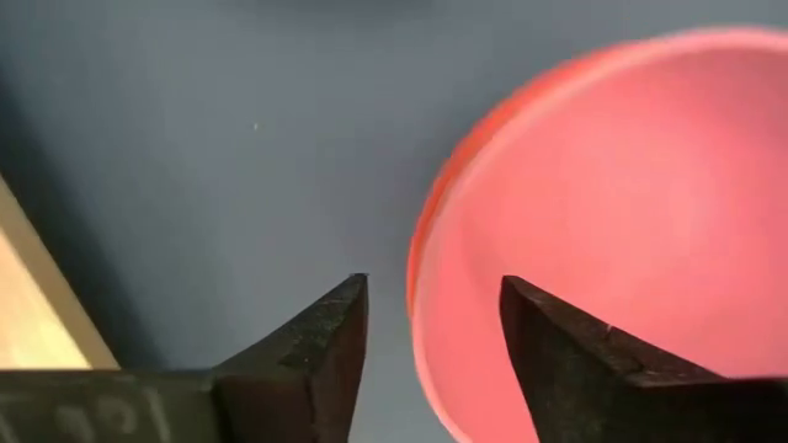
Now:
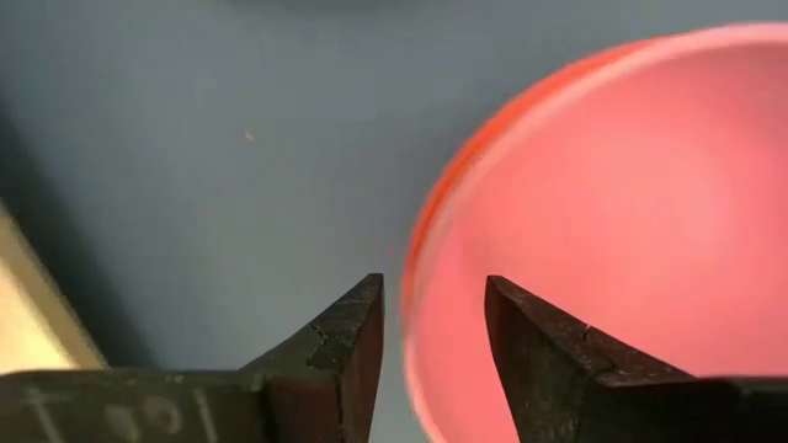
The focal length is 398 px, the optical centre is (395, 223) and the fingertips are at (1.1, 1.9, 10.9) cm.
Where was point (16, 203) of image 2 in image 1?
[28, 196]
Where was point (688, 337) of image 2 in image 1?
[678, 329]
